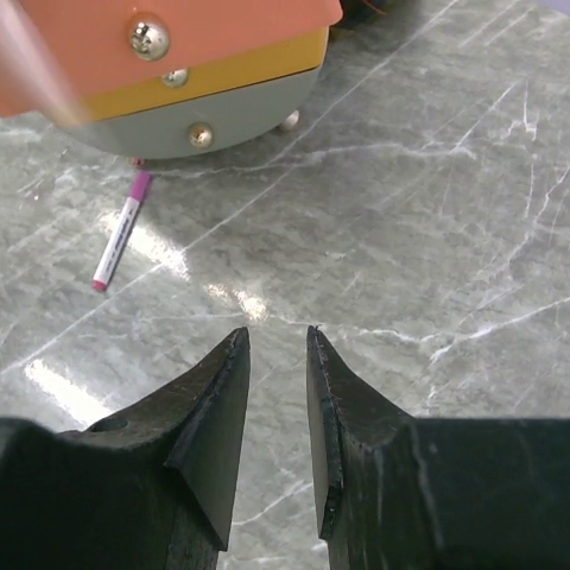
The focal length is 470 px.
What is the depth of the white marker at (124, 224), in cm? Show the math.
Actual span ≈ 12.3 cm
Opposite edges: (96, 290), (147, 173)
Apparent span = √((147 - 96)² + (290 - 173)²) = 128 px
Depth = focal length · actual span / apparent span = 470 · 12.3 / 128 = 45.2 cm
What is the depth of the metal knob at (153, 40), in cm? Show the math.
Actual span ≈ 1.9 cm
Opposite edges: (131, 40), (169, 40)
Apparent span = 169 - 131 = 38 px
Depth = focal length · actual span / apparent span = 470 · 1.9 / 38 = 23.5 cm
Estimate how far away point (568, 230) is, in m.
0.414
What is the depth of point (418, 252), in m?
0.419
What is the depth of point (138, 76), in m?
0.274
